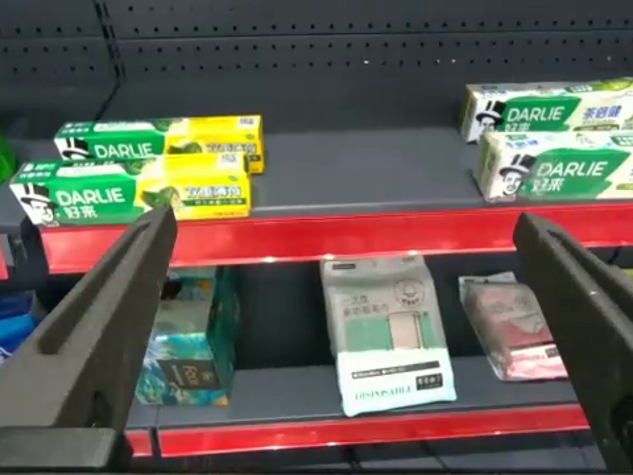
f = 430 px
Measured from the camera, is the spot at pixel (365,281) farther than the green-and-yellow boxes at (132,191)? Answer yes or no.
Yes
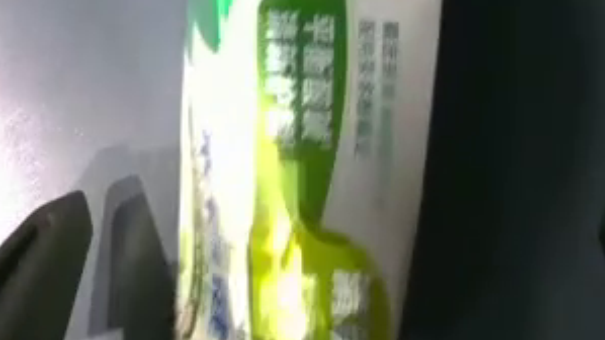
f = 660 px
Measured from the camera, is the spot at pixel (142,96) farther than the spot at pixel (17,304)? Answer yes or no.
Yes
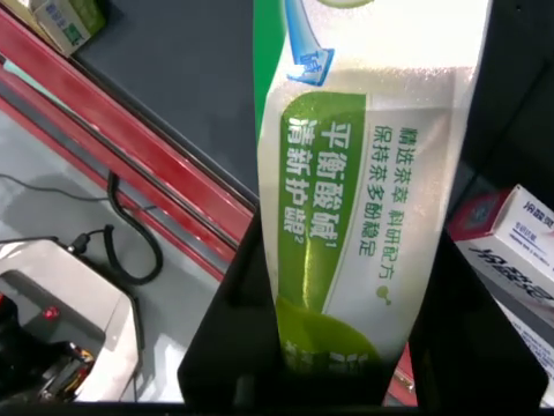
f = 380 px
Measured from the camera, is the spot at pixel (495,195) farther than the spot at pixel (158,297)? Answer yes or no.
No
